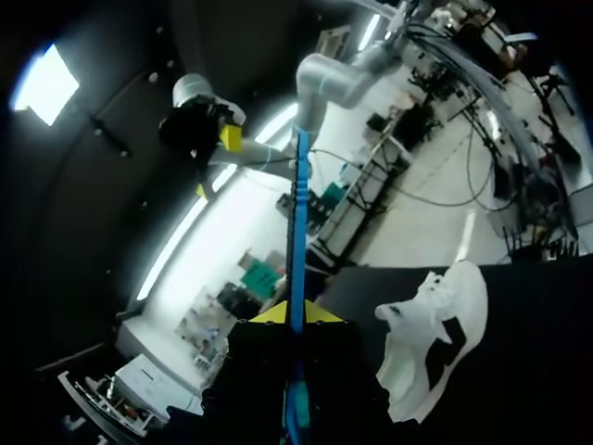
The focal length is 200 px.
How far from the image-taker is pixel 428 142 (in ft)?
9.465

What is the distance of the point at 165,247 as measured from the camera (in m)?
2.517

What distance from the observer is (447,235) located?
133.3cm

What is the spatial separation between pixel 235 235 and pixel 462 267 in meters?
3.184

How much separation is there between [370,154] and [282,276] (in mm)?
2627

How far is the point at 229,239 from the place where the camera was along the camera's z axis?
3.119 metres

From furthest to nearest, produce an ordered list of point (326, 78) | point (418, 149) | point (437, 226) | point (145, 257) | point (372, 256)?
point (418, 149), point (145, 257), point (372, 256), point (437, 226), point (326, 78)

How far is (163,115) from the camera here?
5.661 ft

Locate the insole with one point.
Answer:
[296,213]

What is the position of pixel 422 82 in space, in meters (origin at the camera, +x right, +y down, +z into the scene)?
(3.264, -3.776, 3.213)

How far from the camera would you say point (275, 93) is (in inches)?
131.54

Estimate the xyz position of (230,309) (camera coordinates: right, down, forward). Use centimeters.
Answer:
(-95.7, 116.7, 251.2)

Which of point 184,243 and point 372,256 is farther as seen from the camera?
point 184,243

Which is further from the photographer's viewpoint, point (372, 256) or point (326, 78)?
point (372, 256)

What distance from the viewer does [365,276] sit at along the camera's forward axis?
2.185 feet

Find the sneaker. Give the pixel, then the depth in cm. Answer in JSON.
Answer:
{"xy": [435, 335], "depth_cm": 17.5}

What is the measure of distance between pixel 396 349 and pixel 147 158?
3.006 m

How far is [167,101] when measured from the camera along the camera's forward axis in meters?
1.610

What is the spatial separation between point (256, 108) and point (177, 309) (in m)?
4.049
